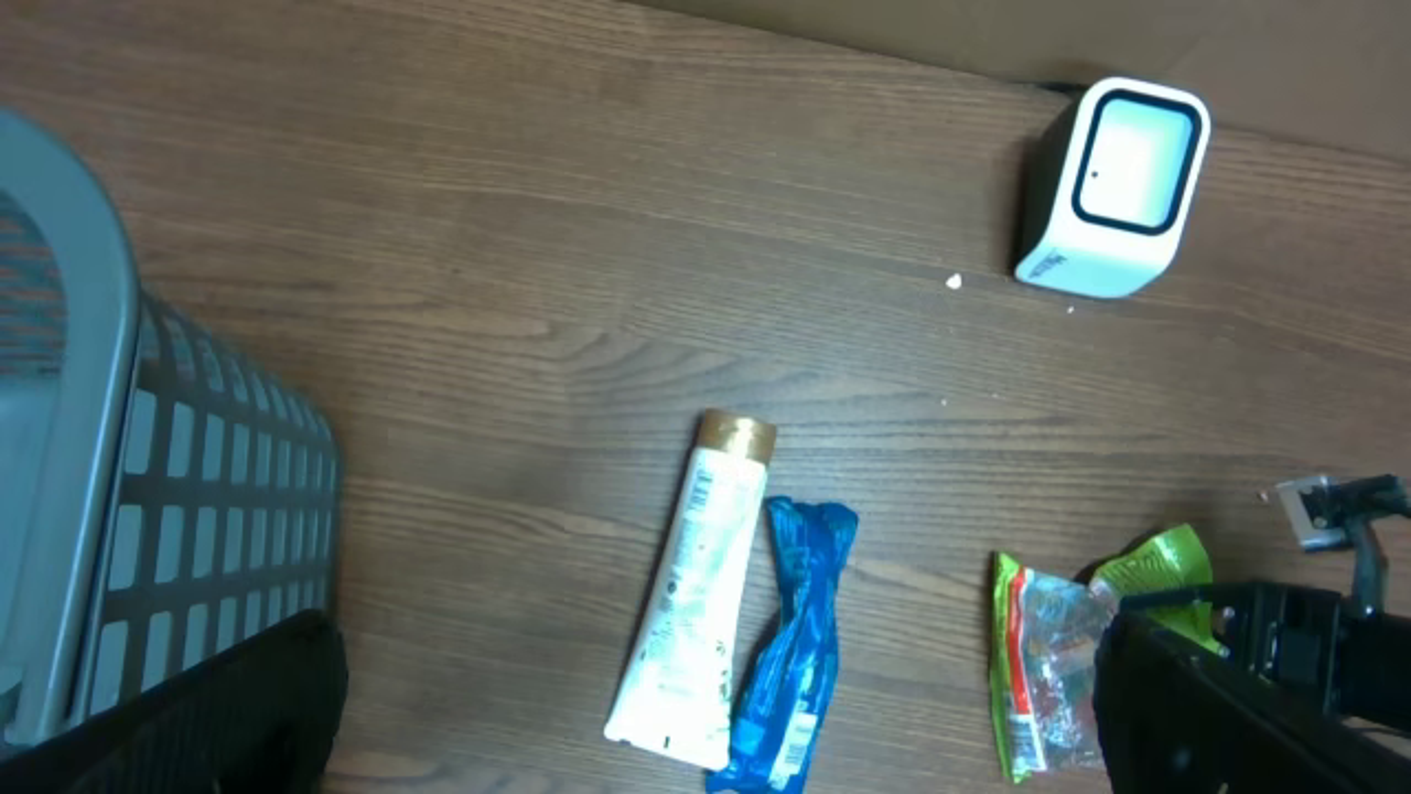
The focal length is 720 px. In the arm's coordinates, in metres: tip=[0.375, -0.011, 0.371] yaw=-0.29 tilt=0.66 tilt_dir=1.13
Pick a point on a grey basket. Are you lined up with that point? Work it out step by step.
Grey basket: at (168, 455)
Spot straight below the gripper: (639, 561)
Gap right in the picture ≈ -0.165 m
Gap up in the picture ≈ 0.040 m
Picture right, in the arm's axes = (cos(yaw), sin(yaw)) = (cos(-0.29), sin(-0.29)) = (0.958, -0.286)
Picture up, in the arm's axes = (-sin(yaw), cos(yaw)) = (0.286, 0.958)
Move = gap right * picture right + gap up * picture up = -0.165 * (0.958, -0.286) + 0.040 * (0.286, 0.958) = (-0.147, 0.086) m
Target = tip + move = (0.375, -0.011) + (-0.147, 0.086) = (0.228, 0.075) m
Distance to move = sqrt((-0.147)^2 + 0.086^2) = 0.170 m
Lined up (within 0.02 m)? 0.170 >= 0.02, so no
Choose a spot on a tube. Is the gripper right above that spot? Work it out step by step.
Tube: at (669, 717)
Spot straight below the gripper: (639, 561)
Gap right in the picture ≈ 0.020 m
Gap up in the picture ≈ -0.092 m
Picture right, in the arm's axes = (cos(yaw), sin(yaw)) = (cos(-0.29), sin(-0.29)) = (0.958, -0.286)
Picture up, in the arm's axes = (-sin(yaw), cos(yaw)) = (0.286, 0.958)
Move = gap right * picture right + gap up * picture up = 0.020 * (0.958, -0.286) + (-0.092) * (0.286, 0.958) = (-0.007, -0.094) m
Target = tip + move = (0.375, -0.011) + (-0.007, -0.094) = (0.368, -0.105) m
Distance to move = sqrt((-0.007)^2 + (-0.094)^2) = 0.094 m
Lined up (within 0.02 m)? 0.094 >= 0.02, so no
